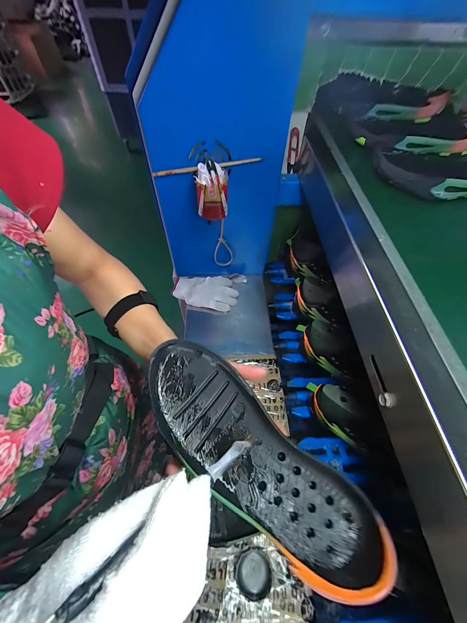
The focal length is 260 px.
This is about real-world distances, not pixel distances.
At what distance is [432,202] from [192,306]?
0.58m

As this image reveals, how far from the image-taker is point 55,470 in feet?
0.89

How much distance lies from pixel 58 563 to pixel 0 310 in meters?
0.17

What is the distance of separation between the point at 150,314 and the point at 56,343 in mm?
160

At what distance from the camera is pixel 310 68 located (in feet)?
1.65

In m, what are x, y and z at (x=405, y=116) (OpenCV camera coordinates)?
(0.375, -0.425, 0.564)

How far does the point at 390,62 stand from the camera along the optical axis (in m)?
0.45

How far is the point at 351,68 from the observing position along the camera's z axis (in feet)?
1.52

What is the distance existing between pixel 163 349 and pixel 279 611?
1.583 feet

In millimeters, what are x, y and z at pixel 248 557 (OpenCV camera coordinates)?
(26, 422, 445)

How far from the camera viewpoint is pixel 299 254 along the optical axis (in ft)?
2.60

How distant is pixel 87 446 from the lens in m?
0.31

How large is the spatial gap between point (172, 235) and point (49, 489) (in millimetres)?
620

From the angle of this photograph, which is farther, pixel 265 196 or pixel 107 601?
pixel 265 196

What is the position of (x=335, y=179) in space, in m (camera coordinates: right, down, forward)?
(0.182, -0.236, 0.462)

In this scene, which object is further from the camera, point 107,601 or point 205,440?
point 205,440

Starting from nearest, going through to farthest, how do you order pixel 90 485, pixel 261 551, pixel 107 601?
pixel 107 601 < pixel 90 485 < pixel 261 551

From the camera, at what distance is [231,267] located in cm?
81.6

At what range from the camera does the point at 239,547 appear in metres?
0.46

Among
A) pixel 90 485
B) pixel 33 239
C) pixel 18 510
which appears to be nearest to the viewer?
pixel 33 239

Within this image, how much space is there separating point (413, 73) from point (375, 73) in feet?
0.21

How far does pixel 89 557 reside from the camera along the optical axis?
16.8cm

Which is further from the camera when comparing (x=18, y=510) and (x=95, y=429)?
(x=95, y=429)
